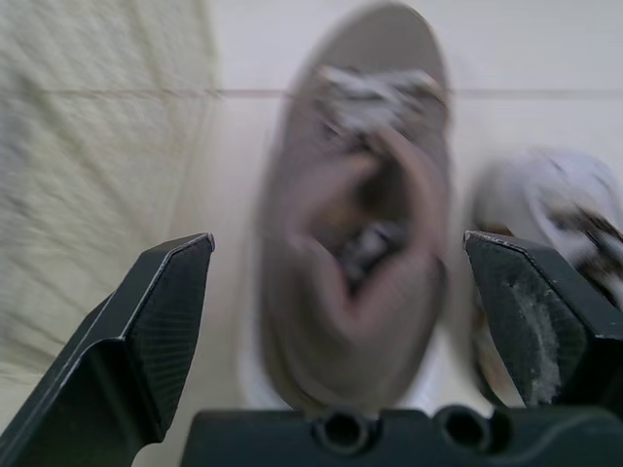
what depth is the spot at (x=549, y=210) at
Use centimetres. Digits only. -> 17.5
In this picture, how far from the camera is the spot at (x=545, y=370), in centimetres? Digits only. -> 6.9
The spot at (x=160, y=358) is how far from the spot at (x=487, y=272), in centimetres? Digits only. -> 7.6
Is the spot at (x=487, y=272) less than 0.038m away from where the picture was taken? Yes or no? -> No
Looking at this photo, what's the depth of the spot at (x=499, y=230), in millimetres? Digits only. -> 187
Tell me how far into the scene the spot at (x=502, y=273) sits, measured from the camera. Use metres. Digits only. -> 0.085
